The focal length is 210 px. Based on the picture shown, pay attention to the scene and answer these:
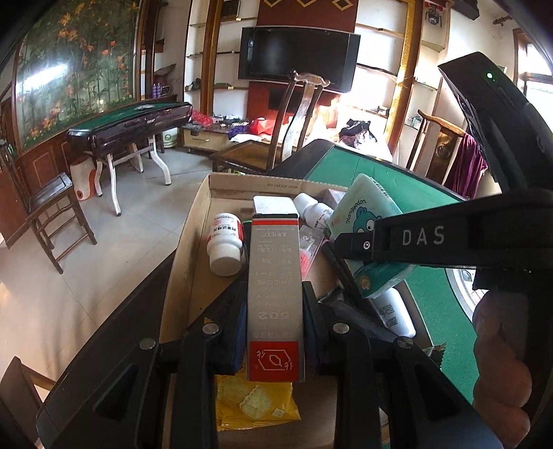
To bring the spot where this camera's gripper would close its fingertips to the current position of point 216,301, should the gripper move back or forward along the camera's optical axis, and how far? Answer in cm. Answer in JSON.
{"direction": "forward", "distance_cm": 4.0}

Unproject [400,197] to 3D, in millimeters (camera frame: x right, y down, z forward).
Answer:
(278, -78, 413)

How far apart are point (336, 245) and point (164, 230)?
1425 millimetres

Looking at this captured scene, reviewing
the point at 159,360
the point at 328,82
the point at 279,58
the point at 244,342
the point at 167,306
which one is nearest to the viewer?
the point at 159,360

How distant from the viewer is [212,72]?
1.989m

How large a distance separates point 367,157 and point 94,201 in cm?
220.1

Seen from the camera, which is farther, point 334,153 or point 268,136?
point 268,136

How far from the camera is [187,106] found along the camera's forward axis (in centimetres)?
134.4

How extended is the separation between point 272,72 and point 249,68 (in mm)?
281

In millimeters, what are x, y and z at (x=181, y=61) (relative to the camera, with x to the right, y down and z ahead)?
(-1269, -2300, 1943)

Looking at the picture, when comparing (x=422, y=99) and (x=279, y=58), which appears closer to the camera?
(x=422, y=99)

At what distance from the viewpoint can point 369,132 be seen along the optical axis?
4.968 ft

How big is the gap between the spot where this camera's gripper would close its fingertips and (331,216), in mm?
78

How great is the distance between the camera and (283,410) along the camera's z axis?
0.099 m

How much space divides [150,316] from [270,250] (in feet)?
0.460

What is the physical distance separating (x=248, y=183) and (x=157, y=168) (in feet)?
7.376

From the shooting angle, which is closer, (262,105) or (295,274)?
(295,274)

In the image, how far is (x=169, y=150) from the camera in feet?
7.921

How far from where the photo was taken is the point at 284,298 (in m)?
0.100

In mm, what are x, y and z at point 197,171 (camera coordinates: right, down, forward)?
(-789, -619, 1993)

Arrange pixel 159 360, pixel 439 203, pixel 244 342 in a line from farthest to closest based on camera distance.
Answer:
1. pixel 439 203
2. pixel 244 342
3. pixel 159 360

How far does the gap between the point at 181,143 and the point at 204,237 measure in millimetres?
2694

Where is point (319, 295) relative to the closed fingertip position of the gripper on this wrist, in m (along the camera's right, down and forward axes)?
(0.042, 0.025, 0.060)

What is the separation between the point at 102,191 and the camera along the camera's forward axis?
1.598 meters

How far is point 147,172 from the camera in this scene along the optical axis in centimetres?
193.0

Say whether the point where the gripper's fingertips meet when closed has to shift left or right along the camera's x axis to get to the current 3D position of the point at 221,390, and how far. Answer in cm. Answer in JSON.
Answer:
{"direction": "left", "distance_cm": 3.2}

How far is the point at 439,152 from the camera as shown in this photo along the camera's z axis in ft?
3.070
